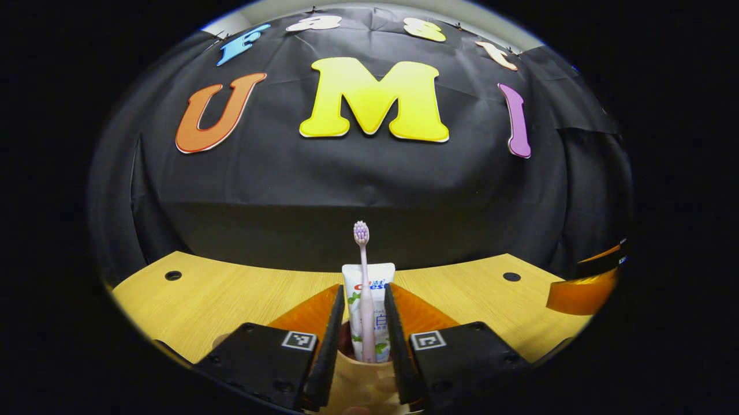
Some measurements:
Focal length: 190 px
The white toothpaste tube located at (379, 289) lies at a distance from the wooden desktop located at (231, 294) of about 11.6 inches.
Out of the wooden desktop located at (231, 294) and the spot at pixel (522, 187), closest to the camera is the wooden desktop located at (231, 294).
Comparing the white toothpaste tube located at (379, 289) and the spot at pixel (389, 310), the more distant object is the white toothpaste tube located at (379, 289).
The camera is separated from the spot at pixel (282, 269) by 14.5 inches.
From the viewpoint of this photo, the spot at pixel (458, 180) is 15.3 inches away.
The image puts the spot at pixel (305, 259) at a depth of 14.7 inches.
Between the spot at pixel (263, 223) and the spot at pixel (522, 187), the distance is 29.2 inches.
